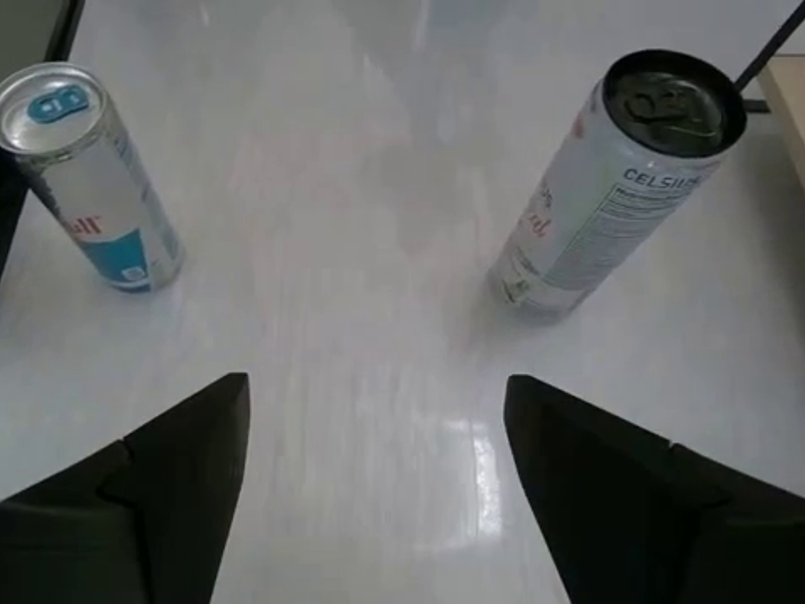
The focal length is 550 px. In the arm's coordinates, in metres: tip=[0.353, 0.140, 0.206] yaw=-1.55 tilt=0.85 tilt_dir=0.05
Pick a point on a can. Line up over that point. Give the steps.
Can: at (52, 123)
Spot straight below the gripper: (361, 522)
Error right in the image: about -0.132 m
Error up in the image: about 0.144 m
Image right, in the arm's axes = (cos(yaw), sin(yaw)) = (cos(-1.55), sin(-1.55)) = (0.021, -1.000)
Image up, in the arm's axes = (-sin(yaw), cos(yaw)) = (1.000, 0.021)
Move = error right * image right + error up * image up = -0.132 * (0.021, -1.000) + 0.144 * (1.000, 0.021) = (0.141, 0.135) m
Target = tip + move = (0.353, 0.140) + (0.141, 0.135) = (0.494, 0.275) m
Distance to move = sqrt(0.141^2 + 0.135^2) = 0.195 m
Lined up already (within 0.02 m)? 0.195 >= 0.02, so no
